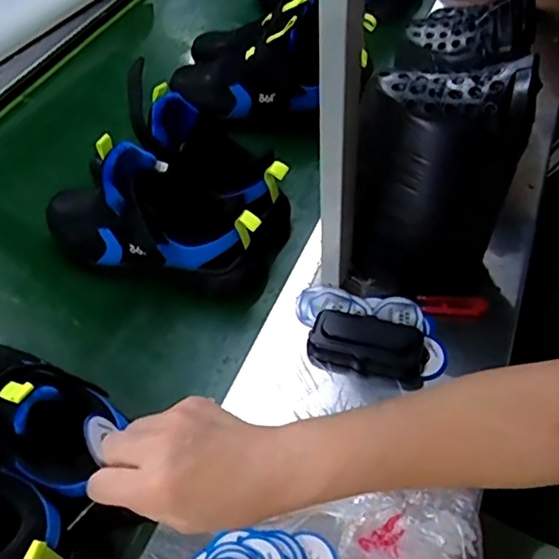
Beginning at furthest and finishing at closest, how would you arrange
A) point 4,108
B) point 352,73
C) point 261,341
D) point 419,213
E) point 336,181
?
point 4,108 → point 261,341 → point 419,213 → point 336,181 → point 352,73

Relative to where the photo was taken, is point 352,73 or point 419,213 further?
point 419,213

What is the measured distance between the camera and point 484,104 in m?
0.478

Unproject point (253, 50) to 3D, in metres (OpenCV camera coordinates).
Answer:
(-0.037, -0.324, 0.800)

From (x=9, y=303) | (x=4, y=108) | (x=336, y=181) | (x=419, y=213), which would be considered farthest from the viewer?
(x=4, y=108)

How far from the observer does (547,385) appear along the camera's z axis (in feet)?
1.203

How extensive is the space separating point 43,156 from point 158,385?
0.434 m

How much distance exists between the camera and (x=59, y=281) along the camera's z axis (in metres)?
0.680

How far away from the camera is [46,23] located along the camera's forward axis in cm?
108.2

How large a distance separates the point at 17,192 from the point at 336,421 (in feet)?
1.988

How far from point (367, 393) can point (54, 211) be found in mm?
437

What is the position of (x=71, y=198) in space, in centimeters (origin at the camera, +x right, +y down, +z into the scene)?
(-25.3, -9.9, 68.7)

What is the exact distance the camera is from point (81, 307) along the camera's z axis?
654 mm

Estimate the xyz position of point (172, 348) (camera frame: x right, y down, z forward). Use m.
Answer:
(-0.115, 0.074, 0.604)

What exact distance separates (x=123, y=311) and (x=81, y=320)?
0.047m

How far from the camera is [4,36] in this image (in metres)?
1.050

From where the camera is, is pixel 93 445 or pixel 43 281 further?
pixel 43 281

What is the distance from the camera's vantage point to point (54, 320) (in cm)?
63.9

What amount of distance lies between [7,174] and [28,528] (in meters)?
0.561

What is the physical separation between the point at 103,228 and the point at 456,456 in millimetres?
446

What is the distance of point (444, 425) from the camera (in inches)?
14.44

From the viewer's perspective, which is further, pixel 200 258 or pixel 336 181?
pixel 200 258

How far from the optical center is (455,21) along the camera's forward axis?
0.698 metres
